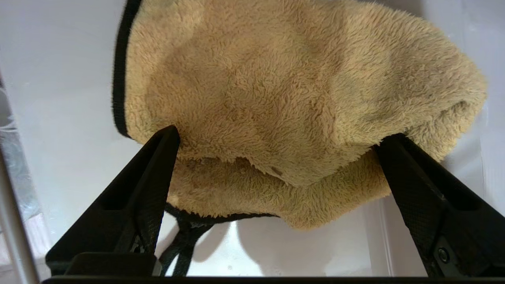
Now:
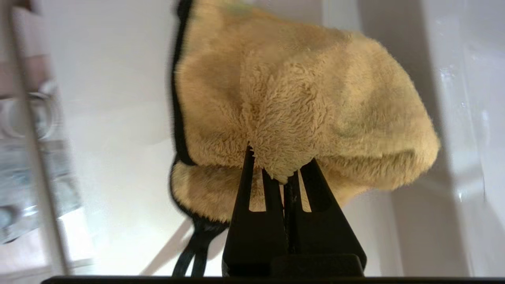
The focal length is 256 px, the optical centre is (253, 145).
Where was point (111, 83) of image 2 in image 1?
[70, 68]
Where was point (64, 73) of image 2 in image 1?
[13, 57]
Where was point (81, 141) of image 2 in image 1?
[39, 136]
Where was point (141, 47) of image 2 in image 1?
[102, 25]
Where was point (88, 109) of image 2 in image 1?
[46, 99]
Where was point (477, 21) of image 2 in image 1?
out of view
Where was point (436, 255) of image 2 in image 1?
hidden
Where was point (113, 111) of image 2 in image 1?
[75, 100]
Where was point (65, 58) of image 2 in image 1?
[13, 39]
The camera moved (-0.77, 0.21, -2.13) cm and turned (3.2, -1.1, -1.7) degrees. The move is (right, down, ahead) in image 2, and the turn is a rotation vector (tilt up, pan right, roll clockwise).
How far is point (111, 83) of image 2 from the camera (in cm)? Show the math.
Match in image 1: (70, 68)
Lens distortion: small
Corrected for the turn = (70, 68) rotated by (-3.2, 1.1, 1.7) degrees = (82, 79)
Disparity in x = 82 - 111 = -29 px
Pixels from centre = 82 - 253 = -171 px
Depth = (focal length × move right - pixels from centre × move ahead) / disparity = (256 × (-0.77) - (-171) × (-2.13)) / (-29) = (-197.12 - 364.23) / (-29) = -561.35 / (-29) = 19.4 cm
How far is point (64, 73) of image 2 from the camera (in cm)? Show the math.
Match in image 1: (13, 57)
Lens distortion: small
Corrected for the turn = (13, 57) rotated by (-3.2, 1.1, 1.7) degrees = (29, 67)
Disparity in x = 29 - 64 = -35 px
Pixels from centre = 29 - 253 = -224 px
Depth = (focal length × move right - pixels from centre × move ahead) / disparity = (256 × (-0.77) - (-224) × (-2.13)) / (-35) = (-197.12 - 477.12) / (-35) = -674.24 / (-35) = 19.3 cm
